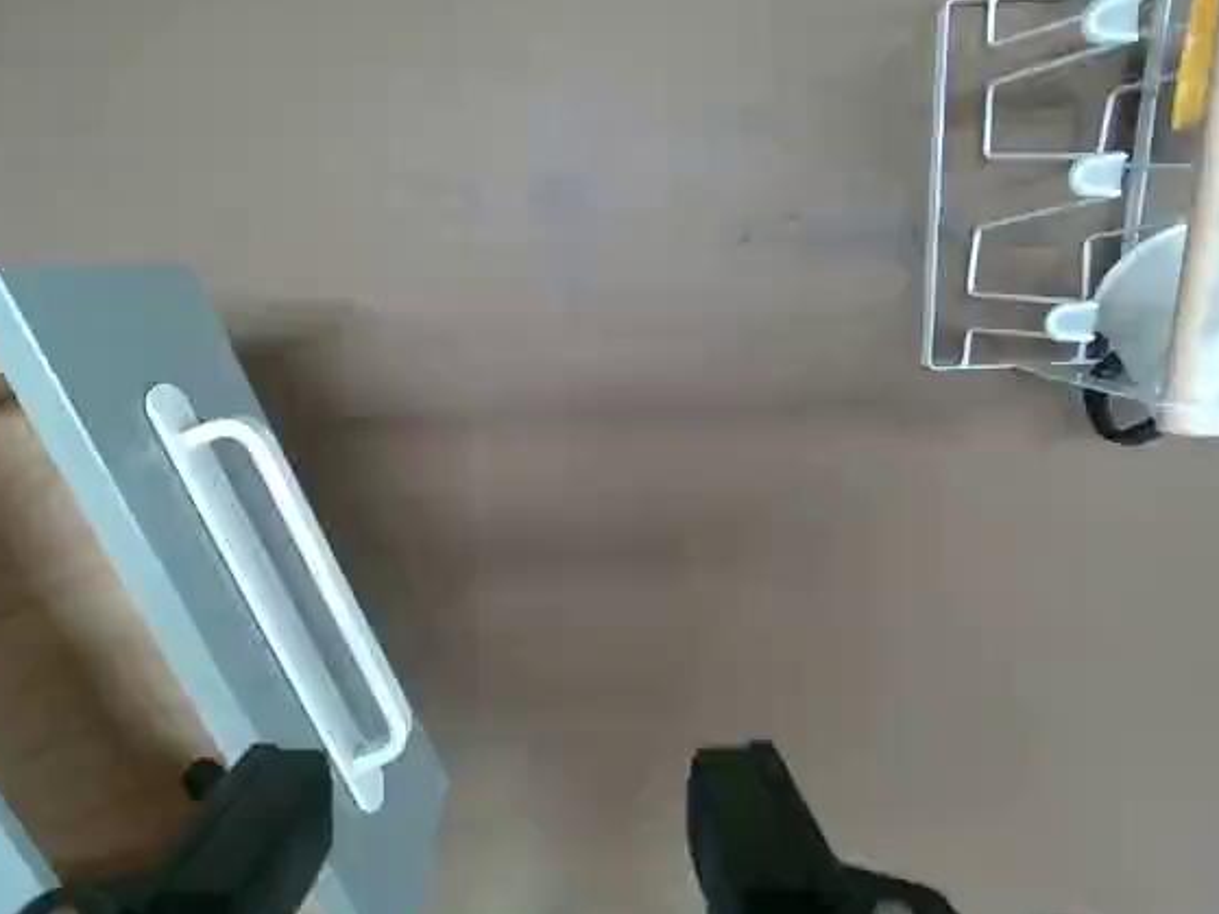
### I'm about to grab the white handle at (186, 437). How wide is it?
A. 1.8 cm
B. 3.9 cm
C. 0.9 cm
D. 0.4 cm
B

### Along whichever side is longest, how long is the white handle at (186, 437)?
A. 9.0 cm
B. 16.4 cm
B

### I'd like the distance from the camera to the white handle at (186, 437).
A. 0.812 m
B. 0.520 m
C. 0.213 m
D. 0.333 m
D

